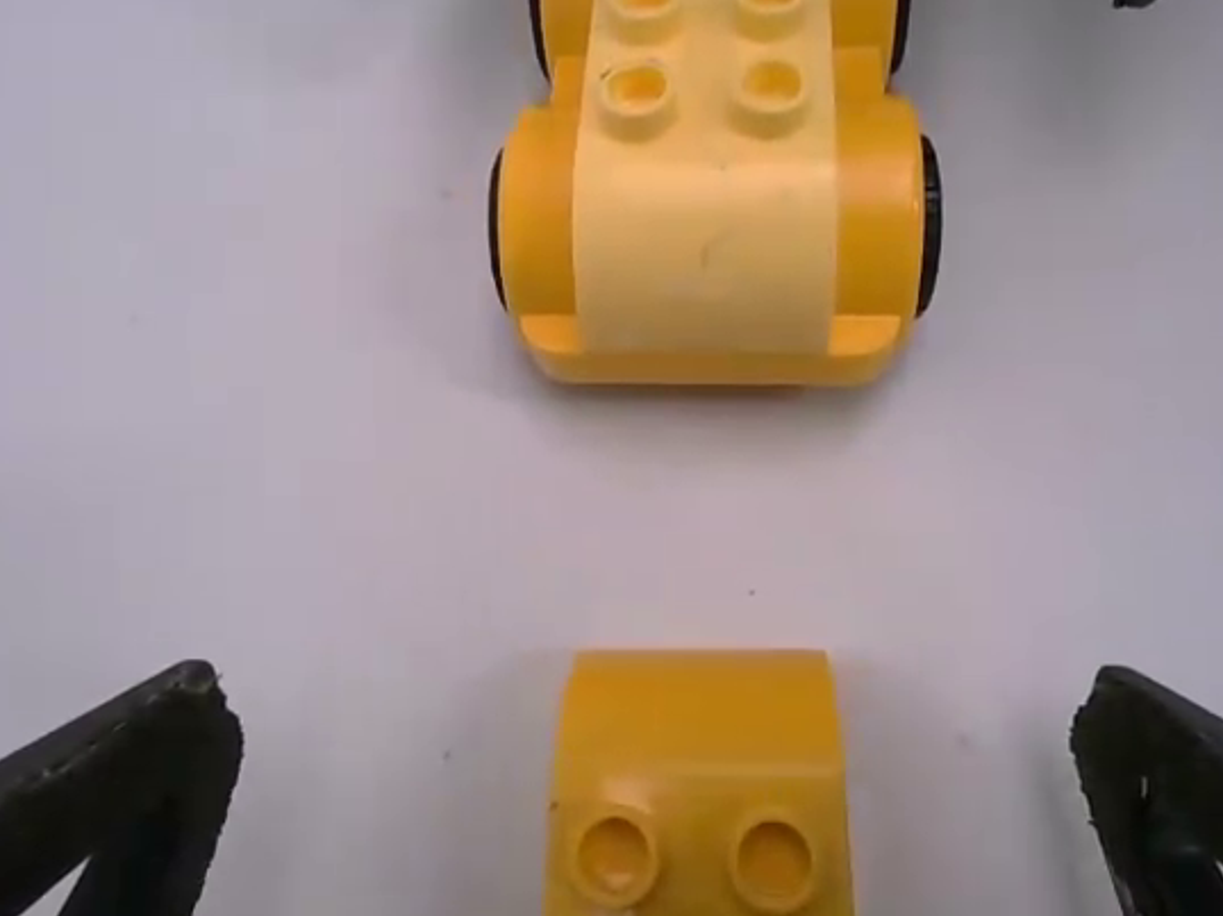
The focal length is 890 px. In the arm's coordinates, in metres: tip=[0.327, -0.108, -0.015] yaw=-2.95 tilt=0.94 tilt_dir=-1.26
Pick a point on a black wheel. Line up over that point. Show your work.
Black wheel: at (928, 148)
Where the gripper would land: (655, 720)
Gap right in the image ≈ 0.039 m
Gap up in the image ≈ 0.072 m
Image right, in the arm's axes = (cos(yaw), sin(yaw)) = (cos(-2.95), sin(-2.95)) = (-0.982, -0.190)
Image up, in the arm's axes = (-sin(yaw), cos(yaw)) = (0.190, -0.982)
Move = gap right * image right + gap up * image up = 0.039 * (-0.982, -0.190) + 0.072 * (0.190, -0.982) = (-0.025, -0.078) m
Goal = tip + move = (0.327, -0.108) + (-0.025, -0.078) = (0.302, -0.186) m
Length of the move = sqrt((-0.025)^2 + (-0.078)^2) = 0.082 m
Lined up to begin with (within 0.02 m)? 0.082 >= 0.02, so no
